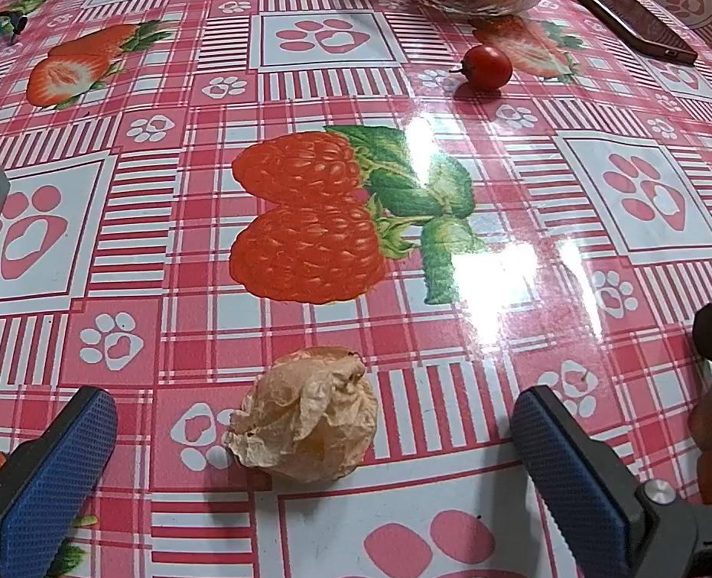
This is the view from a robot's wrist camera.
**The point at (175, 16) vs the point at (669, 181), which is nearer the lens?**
The point at (669, 181)

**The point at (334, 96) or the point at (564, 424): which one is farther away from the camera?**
The point at (334, 96)

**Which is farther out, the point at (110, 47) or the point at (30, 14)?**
The point at (30, 14)

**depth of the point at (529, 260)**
0.14 m

